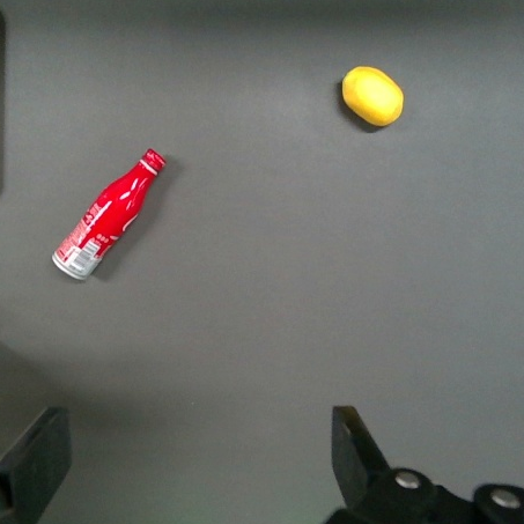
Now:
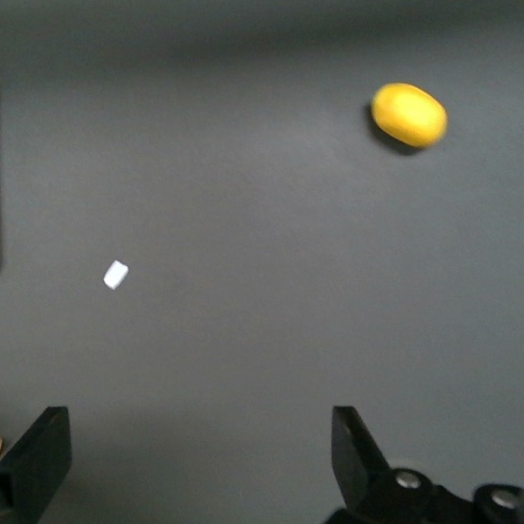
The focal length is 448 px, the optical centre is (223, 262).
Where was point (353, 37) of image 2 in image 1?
[335, 17]
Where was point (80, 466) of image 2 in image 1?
[60, 368]
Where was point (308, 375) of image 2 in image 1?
[259, 311]
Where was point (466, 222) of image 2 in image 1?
[410, 196]
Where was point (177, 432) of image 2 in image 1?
[144, 347]
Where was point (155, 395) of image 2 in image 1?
[128, 315]
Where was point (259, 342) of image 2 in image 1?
[221, 280]
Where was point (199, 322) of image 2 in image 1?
[171, 257]
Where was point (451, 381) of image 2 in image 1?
[377, 328]
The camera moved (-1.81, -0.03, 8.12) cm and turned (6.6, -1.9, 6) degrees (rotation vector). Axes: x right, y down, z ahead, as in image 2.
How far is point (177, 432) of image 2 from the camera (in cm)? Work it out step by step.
In image 1: (144, 347)
Lens distortion: small
Corrected for the turn = (144, 347) rotated by (-6.6, 1.9, -6) degrees = (169, 409)
Parallax in y = 409 − 432 = -23 px
Pixels from centre = 409 − 262 = 147 px
Depth = (focal length × move down − pixels from centre × move ahead) / parallax = (448 × (-0.03) − 147 × 8.12) / (-23) = (-13.44 − 1193.64) / (-23) = -1207.08 / (-23) = 52.5 cm
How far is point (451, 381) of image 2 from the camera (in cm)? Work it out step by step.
In image 1: (377, 328)
Lens distortion: small
Corrected for the turn = (377, 328) rotated by (-6.6, 1.9, -6) degrees = (406, 365)
Parallax in x = 406 − 451 = -45 px
Pixels from centre = 406 − 223 = 183 px
Depth = (focal length × move right − pixels from centre × move ahead) / parallax = (448 × (-1.81) − 183 × 8.12) / (-45) = (-810.88 − 1485.96) / (-45) = -2296.84 / (-45) = 51.0 cm
